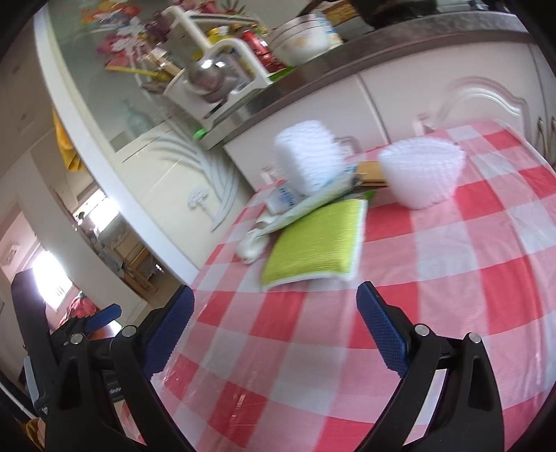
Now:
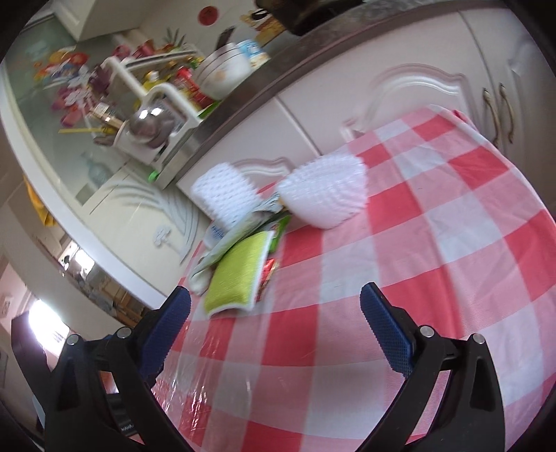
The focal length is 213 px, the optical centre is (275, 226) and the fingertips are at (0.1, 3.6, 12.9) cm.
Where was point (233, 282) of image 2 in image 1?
[326, 247]
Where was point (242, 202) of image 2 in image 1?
[329, 165]
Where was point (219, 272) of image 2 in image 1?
[292, 237]
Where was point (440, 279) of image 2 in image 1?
[524, 266]
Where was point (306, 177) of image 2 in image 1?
[408, 152]
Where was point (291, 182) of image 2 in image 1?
[392, 153]
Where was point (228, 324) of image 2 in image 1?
[295, 299]
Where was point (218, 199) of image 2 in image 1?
[309, 155]
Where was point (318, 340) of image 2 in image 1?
[420, 318]
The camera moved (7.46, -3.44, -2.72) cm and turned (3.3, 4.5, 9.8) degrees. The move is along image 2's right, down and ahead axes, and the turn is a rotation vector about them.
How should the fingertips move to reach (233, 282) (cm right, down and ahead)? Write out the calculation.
In image 1: (326, 247)
Lens distortion: small
Without the rotation = (326, 247) rotated by (-3.3, -4.5, -9.8) degrees = (313, 251)
Shift in x = 313 - 233 = 80 px
Pixels from centre = 313 - 275 = 38 px
Depth = (focal length * move right - pixels from centre * move ahead) / shift = (213 * 7.46 - 38 * (-2.72)) / 80 = (1588.98 - (-103.36)) / 80 = 1692.34 / 80 = 21.2 cm
Right of the camera ≈ -4.3 cm
Down from the camera ≈ 5.7 cm
From the fingertips = (right, down, depth) - fingertips = (-4.3, 5.7, 21.2) - (0.1, 3.6, 12.9) = (-4.4, 2.1, 8.3) cm
Between the fingers? no
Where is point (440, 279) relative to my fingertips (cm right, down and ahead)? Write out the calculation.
In image 1: (524, 266)
Lens distortion: too large to triangulate
Depth by eye ≈ 11.3 cm
Right of the camera ≈ 11.6 cm
Down from the camera ≈ 3.7 cm
From the fingertips = (right, down, depth) - fingertips = (11.6, 3.7, 11.3) - (0.1, 3.6, 12.9) = (11.5, 0.1, -1.6) cm
Between the fingers? no
